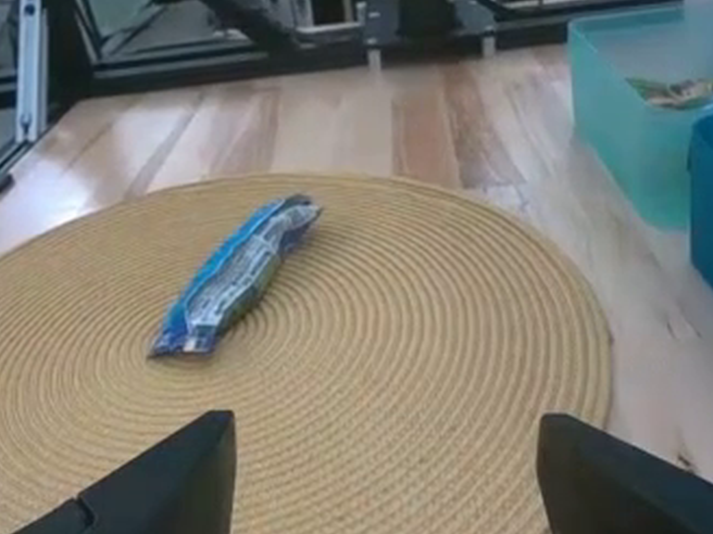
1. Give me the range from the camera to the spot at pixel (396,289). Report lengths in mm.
about 361 millimeters
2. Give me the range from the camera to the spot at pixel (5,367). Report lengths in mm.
about 338 millimeters
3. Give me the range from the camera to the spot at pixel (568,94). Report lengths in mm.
about 575 millimeters
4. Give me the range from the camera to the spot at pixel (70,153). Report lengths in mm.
about 596 millimeters
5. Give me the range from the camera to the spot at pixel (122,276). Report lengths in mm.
about 402 millimeters
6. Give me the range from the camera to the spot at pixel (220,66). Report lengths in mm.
about 714 millimeters
